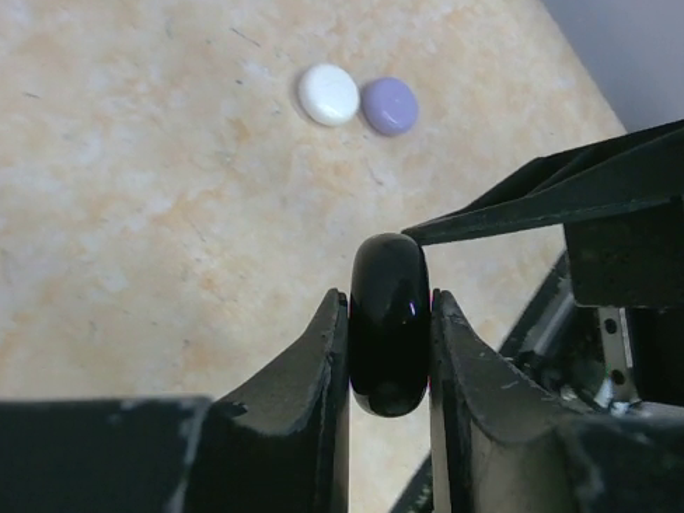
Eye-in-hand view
camera to the spot at pixel (402, 310) distance pls
Report lengths in centimeters. Round it.
Answer: 13
Please compute the straight-line distance between the spot at pixel (150, 93) and the spot at pixel (513, 346). Report lengths in centimeters. Round it.
Answer: 36
Say the depth of the spot at pixel (73, 178). Report lengths in centimeters. Round it.
Answer: 34
